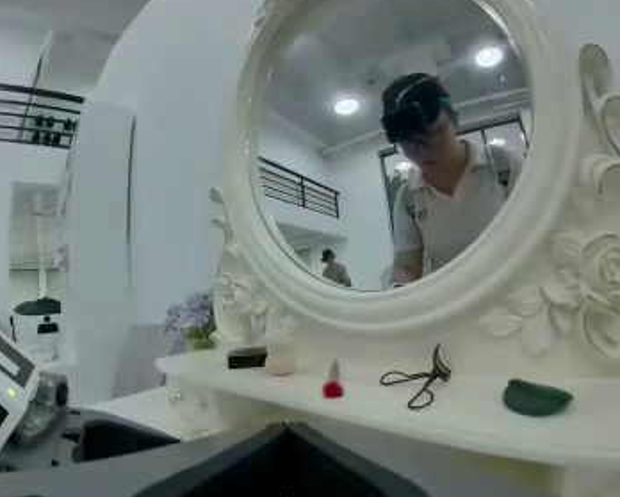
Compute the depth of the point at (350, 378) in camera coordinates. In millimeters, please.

269 millimeters

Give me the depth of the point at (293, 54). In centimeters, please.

47.8 centimeters

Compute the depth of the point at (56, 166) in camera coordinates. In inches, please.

86.5 inches

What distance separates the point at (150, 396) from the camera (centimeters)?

45.5 centimeters

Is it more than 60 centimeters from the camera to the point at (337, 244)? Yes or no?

No

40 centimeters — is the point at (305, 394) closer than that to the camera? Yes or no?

Yes

